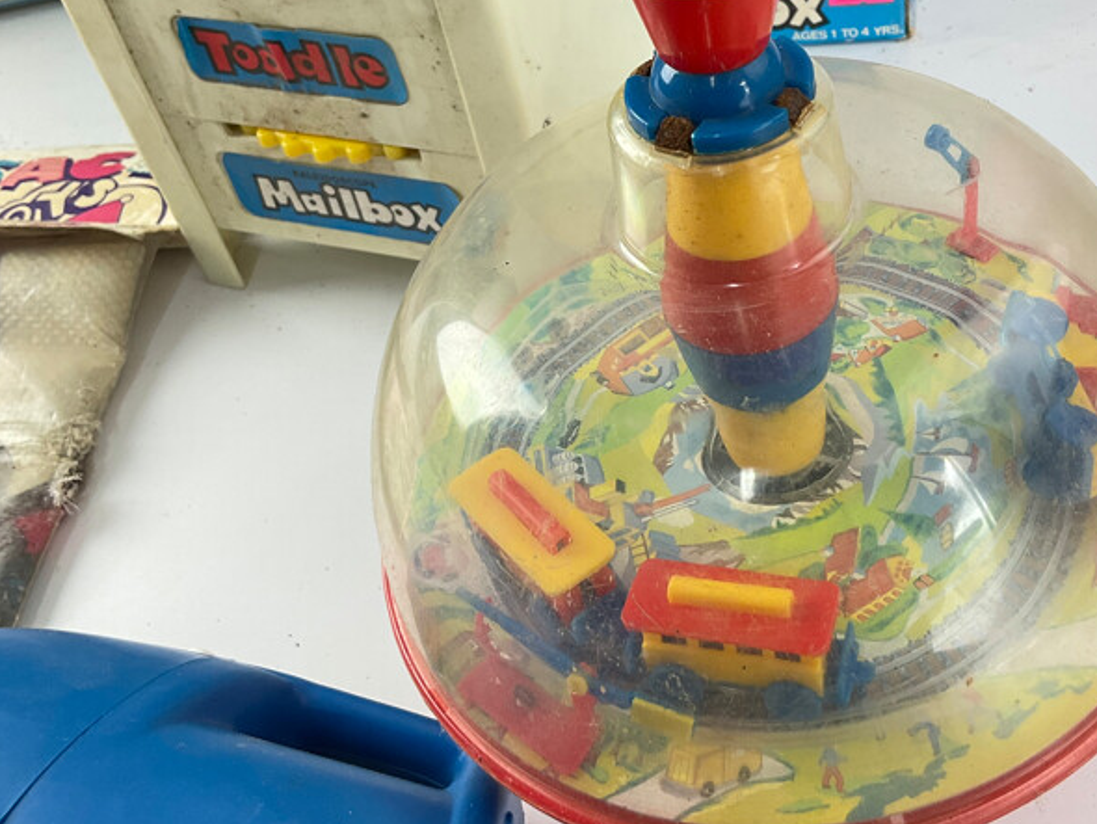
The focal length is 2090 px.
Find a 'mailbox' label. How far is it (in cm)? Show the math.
Pixel: (341, 198)
Edge pixels: (229, 181), (450, 214)
Span in the image = √((450 - 229)² + (214 - 181)²) = 223 px
True span ≈ 8.0 cm
Distance = focal length · true span / span in the image = 2090 · 8.0 / 223 = 75.0 cm
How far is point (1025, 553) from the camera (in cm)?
57.2
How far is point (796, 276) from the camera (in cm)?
53.3
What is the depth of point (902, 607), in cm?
56.5
